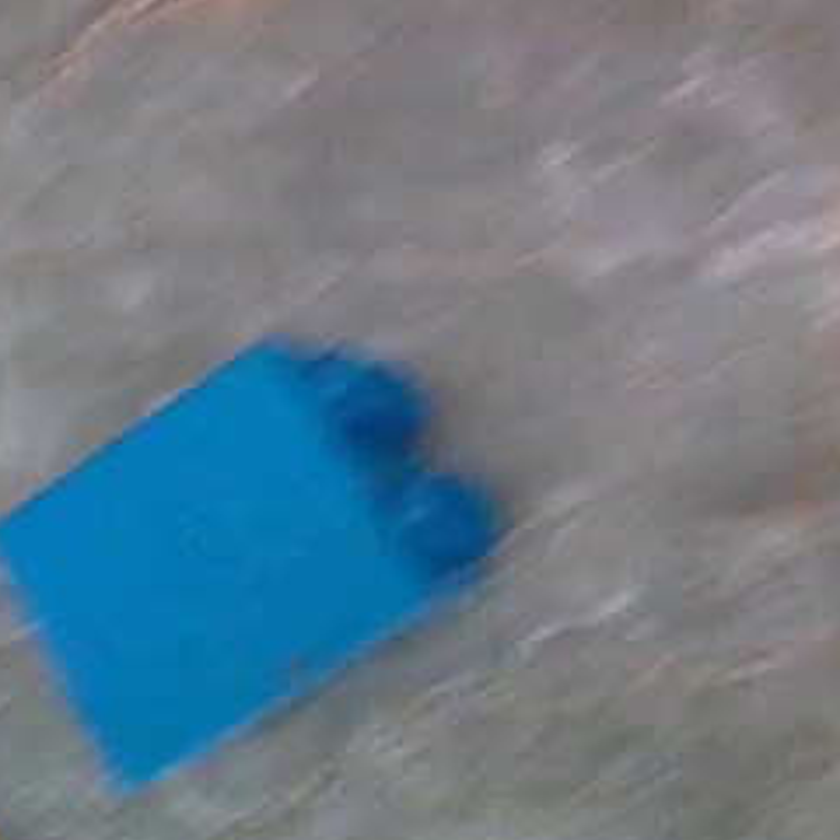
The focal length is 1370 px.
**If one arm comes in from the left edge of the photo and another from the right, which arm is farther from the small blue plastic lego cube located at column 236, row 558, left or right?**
Right.

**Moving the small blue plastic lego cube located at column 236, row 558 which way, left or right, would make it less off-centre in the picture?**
Right.

